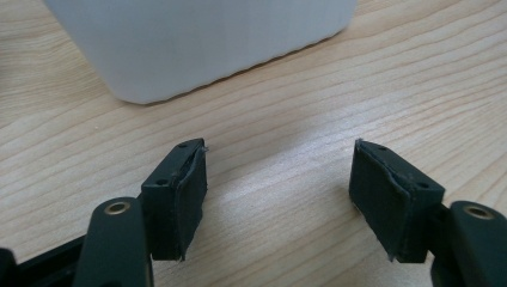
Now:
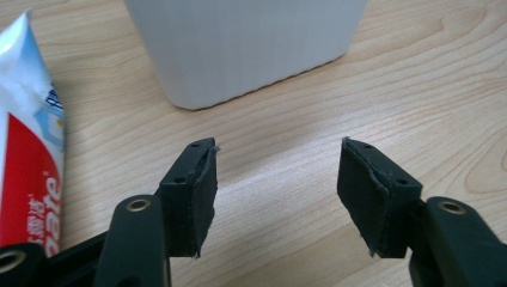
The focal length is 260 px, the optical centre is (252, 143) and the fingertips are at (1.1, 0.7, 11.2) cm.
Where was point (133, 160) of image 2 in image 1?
[56, 176]
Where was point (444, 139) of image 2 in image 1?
[481, 138]
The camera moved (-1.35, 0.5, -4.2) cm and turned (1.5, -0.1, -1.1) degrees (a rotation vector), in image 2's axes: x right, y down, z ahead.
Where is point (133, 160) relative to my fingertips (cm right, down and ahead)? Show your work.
Same point in image 1: (56, 176)
Lens distortion: small
With the camera's turn undone = (56, 176) rotated by (-1.5, 0.1, 1.1) degrees = (55, 179)
Shift in x = 55 - 133 = -78 px
Pixels from centre = 55 - 252 = -197 px
Depth = (focal length * move right - pixels from centre * move ahead) / shift = (260 * (-1.35) - (-197) * (-4.2)) / (-78) = (-351 - 827.4) / (-78) = -1178.4 / (-78) = 15.1 cm
Right of the camera = (x - centre x) * depth / focal length = (133 - 252) * 15.1 / 260 = -6.9 cm
Down from the camera = (y - centre y) * depth / focal length = (160 - 143) * 15.1 / 260 = 1.0 cm
Offset = (right, down, depth) - fingertips = (-6.9, 1.0, 15.1) - (1.1, 0.7, 11.2) = (-8.0, 0.3, 3.9) cm
Between the fingers? no
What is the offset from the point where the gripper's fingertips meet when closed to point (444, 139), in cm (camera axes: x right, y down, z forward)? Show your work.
Same point in image 1: (481, 138)
Lens distortion: small
With the camera's turn undone = (481, 138) rotated by (-1.5, 0.1, 1.1) degrees = (482, 149)
Shift in x = 482 - 444 = 38 px
Pixels from centre = 482 - 252 = 230 px
Depth = (focal length * move right - pixels from centre * move ahead) / shift = (260 * (-1.35) - 230 * (-4.2)) / 38 = (-351 - (-966)) / 38 = 615 / 38 = 16.2 cm
Right of the camera = (x - centre x) * depth / focal length = (444 - 252) * 16.2 / 260 = 12.0 cm
Down from the camera = (y - centre y) * depth / focal length = (139 - 143) * 16.2 / 260 = -0.2 cm
Offset = (right, down, depth) - fingertips = (12.0, -0.2, 16.2) - (1.1, 0.7, 11.2) = (10.9, -0.9, 5.0) cm
Between the fingers? no
